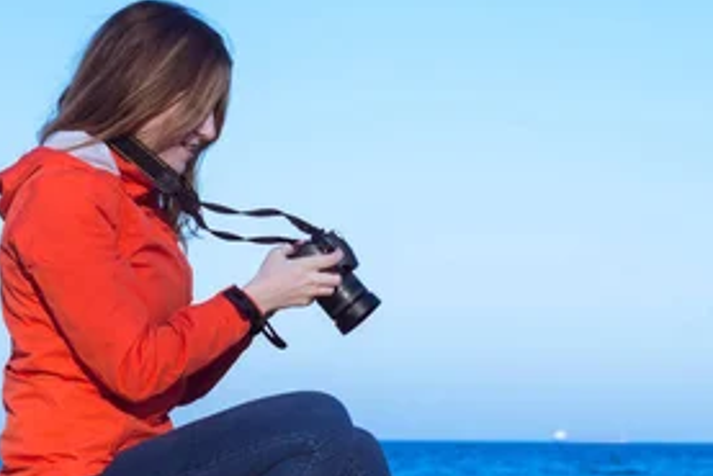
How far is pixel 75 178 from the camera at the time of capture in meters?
5.43

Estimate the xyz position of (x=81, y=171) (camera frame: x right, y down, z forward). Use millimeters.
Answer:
(-805, -194, 5452)

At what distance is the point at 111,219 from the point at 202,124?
0.45m

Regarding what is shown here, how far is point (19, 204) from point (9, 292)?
0.97 feet

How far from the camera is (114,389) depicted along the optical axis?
5404mm

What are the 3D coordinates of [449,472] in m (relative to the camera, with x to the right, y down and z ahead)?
(3.83, 9.72, 75.77)

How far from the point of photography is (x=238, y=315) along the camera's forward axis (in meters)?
5.52

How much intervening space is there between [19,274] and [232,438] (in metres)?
0.82

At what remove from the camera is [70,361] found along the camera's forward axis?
5537mm

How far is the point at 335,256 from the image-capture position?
5.67 metres

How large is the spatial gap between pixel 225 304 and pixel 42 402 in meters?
0.63

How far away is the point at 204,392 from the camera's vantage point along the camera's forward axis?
6.01m

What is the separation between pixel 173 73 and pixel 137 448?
3.72 feet

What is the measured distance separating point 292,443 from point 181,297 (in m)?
0.65

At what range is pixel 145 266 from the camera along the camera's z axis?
564 cm

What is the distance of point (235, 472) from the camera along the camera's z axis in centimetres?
539

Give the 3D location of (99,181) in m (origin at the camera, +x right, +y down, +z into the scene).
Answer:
(-0.76, -0.16, 5.47)

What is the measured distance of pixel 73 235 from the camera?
534 cm
